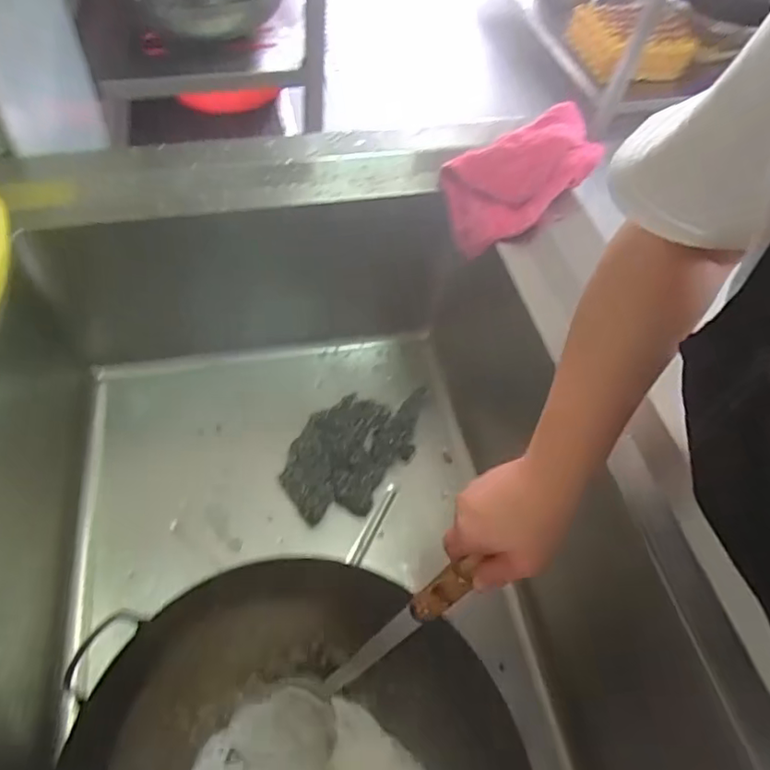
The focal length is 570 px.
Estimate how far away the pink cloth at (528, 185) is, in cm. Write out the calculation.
Endpoints: (449, 223), (601, 144)
True size: about 19.3 cm
Size in the image = sqrt((601 - 449)^2 + (223 - 144)^2) = 171 px
Depth = focal length * true size / size in the image = 570 * 19.3 / 171 = 64.3 cm
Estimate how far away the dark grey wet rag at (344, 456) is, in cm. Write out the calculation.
Endpoints: (421, 386), (312, 527)
True size: about 23.6 cm
Size in the image = sqrt((421 - 312)^2 + (527 - 386)^2) = 178 px
Depth = focal length * true size / size in the image = 570 * 23.6 / 178 = 75.6 cm
